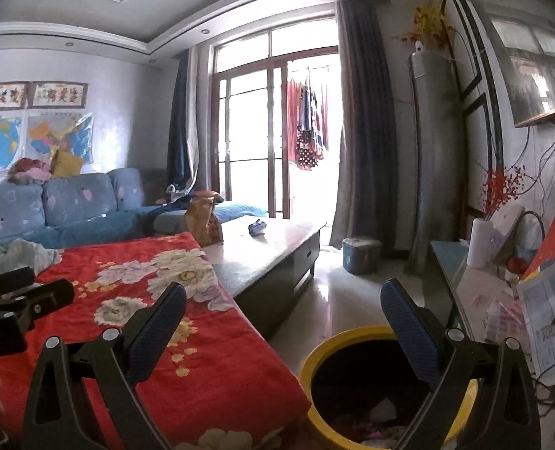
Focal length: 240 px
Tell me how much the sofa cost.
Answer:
I can't tell the sofa's price from the photo.
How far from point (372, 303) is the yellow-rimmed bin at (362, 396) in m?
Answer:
1.10
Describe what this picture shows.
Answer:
A living room with a blue sofa, a long table partly covered by a red floral cloth, a yellow-rimmed bin and tall glass doors, seen past the dark fingers of a gripper.
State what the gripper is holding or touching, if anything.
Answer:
The gripper's fingers are open and don't appear to be holding anything.
